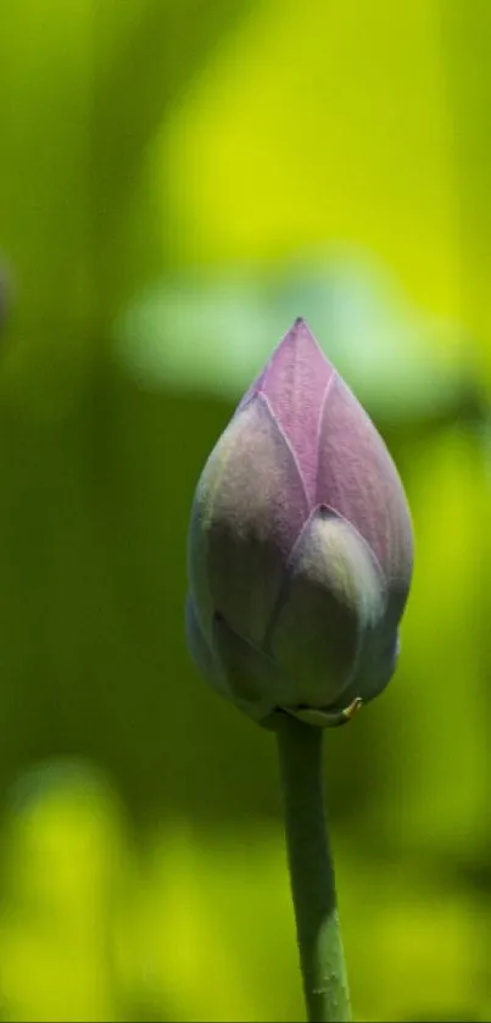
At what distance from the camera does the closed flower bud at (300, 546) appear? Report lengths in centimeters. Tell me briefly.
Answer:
The depth is 41.0 cm.
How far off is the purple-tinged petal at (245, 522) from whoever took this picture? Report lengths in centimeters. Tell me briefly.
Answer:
The camera is 41.3 cm from the purple-tinged petal at (245, 522).
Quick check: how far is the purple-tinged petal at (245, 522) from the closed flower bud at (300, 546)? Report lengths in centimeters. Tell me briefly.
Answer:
About 1.5 cm, straight-line.
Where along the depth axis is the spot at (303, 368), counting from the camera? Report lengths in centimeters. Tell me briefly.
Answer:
Approximately 43.2 cm.
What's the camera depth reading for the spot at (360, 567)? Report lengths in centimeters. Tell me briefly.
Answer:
Estimated at 41.2 cm.
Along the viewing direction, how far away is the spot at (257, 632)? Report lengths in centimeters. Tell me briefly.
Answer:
The spot at (257, 632) sits about 41.4 cm away.
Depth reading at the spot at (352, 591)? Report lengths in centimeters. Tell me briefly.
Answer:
I'd say 41.0 cm.
